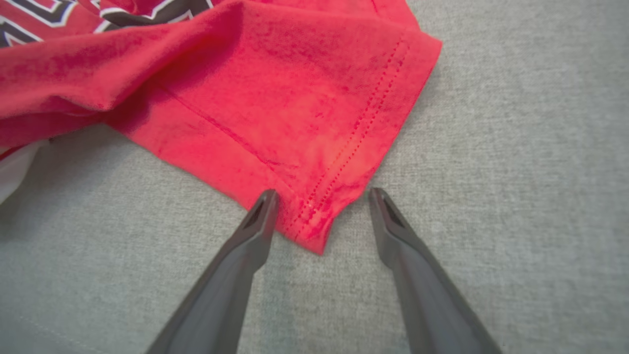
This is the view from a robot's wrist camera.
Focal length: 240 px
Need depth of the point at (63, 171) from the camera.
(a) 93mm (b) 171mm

(b)

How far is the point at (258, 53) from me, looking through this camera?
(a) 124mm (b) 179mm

(a)

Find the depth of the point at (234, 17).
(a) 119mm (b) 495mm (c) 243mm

(a)

